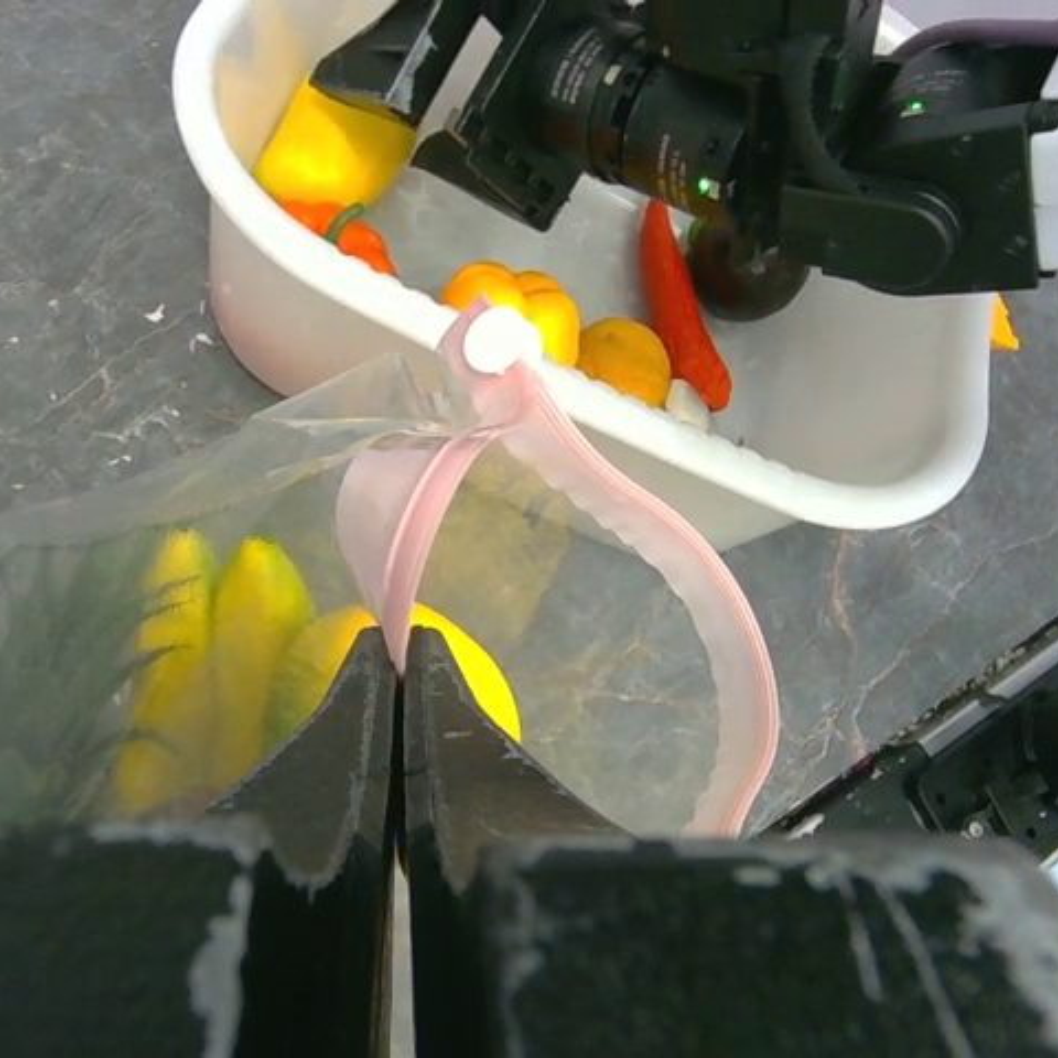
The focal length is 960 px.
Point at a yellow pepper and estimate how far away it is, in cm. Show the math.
Pixel: (338, 153)
Edges: (274, 133), (390, 182)
Size in the image = sqrt((390 - 274)^2 + (182 - 133)^2) = 126 px
Physical size: about 5.9 cm
Depth = focal length * physical size / size in the image = 960 * 5.9 / 126 = 45.0 cm
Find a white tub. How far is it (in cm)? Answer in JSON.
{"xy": [843, 450], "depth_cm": 44.1}
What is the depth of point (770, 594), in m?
0.501
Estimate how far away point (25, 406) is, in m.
0.419
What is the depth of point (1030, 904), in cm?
3.2
